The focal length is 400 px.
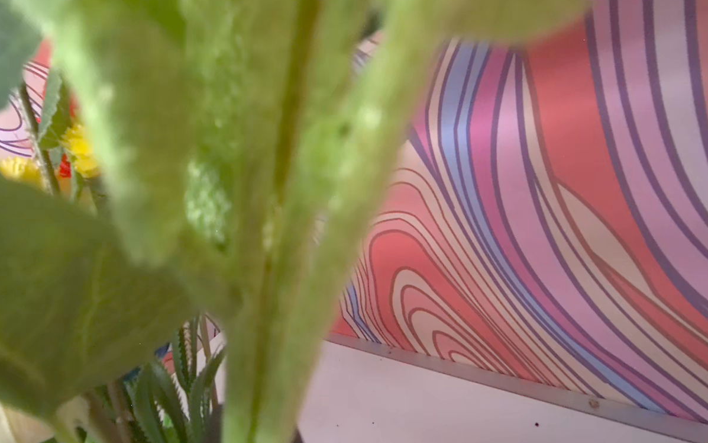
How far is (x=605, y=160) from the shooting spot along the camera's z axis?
0.362 meters

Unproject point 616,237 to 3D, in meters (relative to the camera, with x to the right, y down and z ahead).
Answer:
(0.200, 0.010, 0.384)

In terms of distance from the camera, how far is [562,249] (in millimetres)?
412

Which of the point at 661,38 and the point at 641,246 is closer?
the point at 661,38

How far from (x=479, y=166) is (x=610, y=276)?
0.130 meters

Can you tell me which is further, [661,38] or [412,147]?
[412,147]

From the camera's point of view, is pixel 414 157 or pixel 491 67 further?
pixel 414 157

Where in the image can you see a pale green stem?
(256, 331)

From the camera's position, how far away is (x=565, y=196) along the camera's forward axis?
0.390 meters

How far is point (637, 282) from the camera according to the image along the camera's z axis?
1.280 feet

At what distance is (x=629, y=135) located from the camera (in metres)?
0.346

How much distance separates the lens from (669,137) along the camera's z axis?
1.099 ft

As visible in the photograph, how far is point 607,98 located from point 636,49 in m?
0.034

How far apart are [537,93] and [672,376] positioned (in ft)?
0.792

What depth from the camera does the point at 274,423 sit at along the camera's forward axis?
6.3 cm

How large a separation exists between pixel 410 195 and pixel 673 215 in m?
0.209

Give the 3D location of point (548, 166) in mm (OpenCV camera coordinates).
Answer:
(155, -45, 386)

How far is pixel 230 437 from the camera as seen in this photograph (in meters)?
0.072
